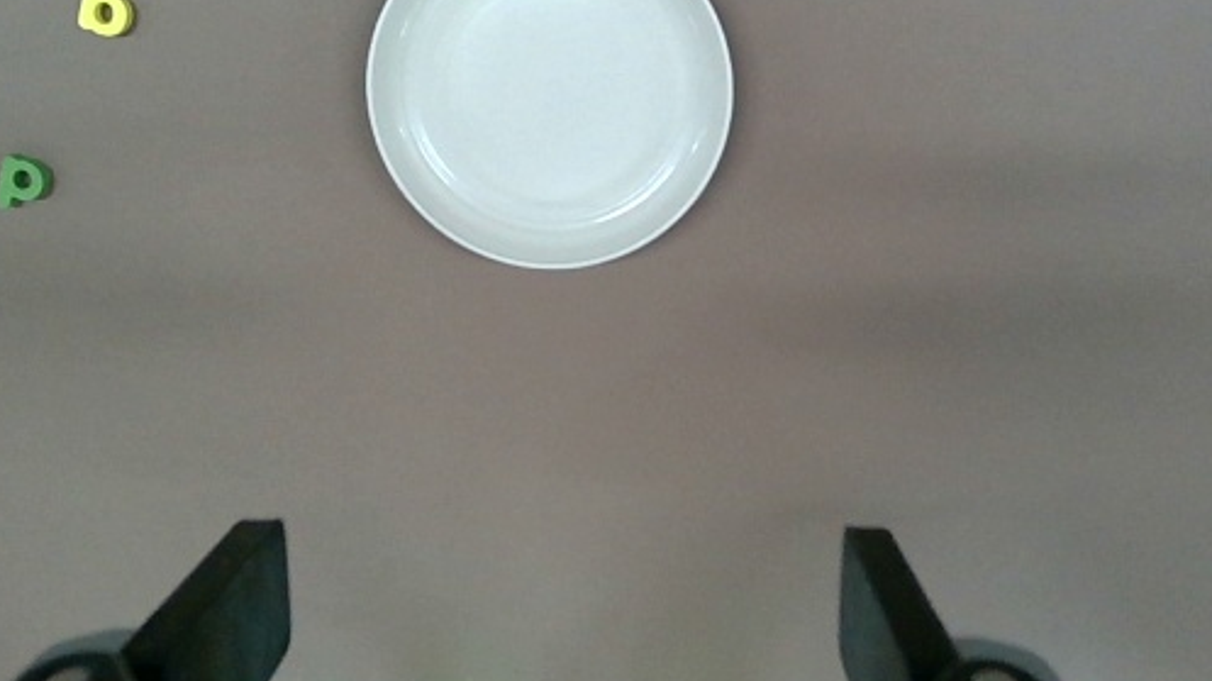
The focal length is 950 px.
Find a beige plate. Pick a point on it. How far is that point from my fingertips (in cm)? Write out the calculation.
Where the fingertips would meet: at (573, 547), depth ≈ 16.4 cm
Beige plate: at (549, 89), depth ≈ 53.3 cm
Ahead = object depth - fingertip depth = 53.3 - 16.4 = 36.9 cm
Right of the fingertips ≈ -3.7 cm
Down from the fingertips ≈ -12.4 cm
Total distance = √(ahead² + right² + down²) = √(36.9² + (-3.7)² + (-12.4)²) = 39.1 cm
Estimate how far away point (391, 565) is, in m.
0.625
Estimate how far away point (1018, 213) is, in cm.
56.2
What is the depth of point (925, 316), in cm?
57.9
